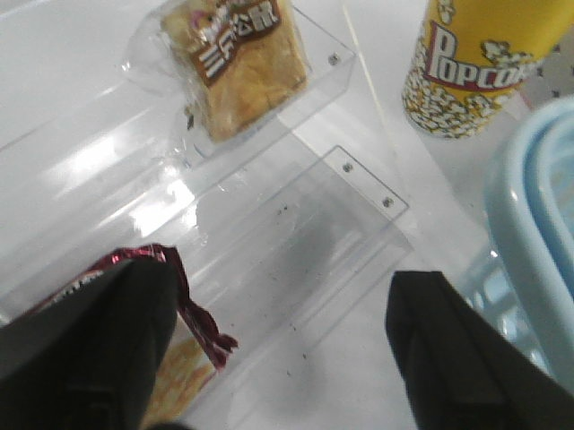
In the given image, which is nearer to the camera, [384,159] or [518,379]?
[518,379]

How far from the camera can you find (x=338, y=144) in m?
0.413

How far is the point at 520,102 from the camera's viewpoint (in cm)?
44.8

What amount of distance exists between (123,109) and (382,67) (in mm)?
267

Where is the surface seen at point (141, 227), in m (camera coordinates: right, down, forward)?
(-0.119, 0.026, 0.358)

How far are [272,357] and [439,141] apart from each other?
0.253 m

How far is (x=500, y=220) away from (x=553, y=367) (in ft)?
0.178

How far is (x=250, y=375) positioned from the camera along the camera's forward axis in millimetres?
308

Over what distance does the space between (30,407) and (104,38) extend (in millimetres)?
471

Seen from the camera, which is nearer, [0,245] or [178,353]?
[178,353]

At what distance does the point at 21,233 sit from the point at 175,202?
0.118 metres

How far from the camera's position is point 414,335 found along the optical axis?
89 mm

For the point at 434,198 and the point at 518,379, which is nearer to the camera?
the point at 518,379

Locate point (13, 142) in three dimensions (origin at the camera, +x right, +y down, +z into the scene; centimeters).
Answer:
(-24.1, -4.6, 39.0)

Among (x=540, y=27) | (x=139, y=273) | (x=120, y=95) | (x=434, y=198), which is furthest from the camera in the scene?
(x=120, y=95)

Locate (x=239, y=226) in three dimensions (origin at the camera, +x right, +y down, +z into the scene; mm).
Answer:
(-40, 26, 365)

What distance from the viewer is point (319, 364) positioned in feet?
1.031

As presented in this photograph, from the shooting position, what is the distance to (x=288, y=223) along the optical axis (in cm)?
36.9

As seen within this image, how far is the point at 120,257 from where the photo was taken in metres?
0.217

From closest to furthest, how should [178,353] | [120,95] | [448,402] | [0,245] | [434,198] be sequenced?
[448,402]
[178,353]
[0,245]
[434,198]
[120,95]

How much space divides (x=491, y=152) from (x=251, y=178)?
22.7 centimetres

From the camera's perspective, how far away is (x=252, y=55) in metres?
0.243

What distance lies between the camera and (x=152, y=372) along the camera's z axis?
91 millimetres
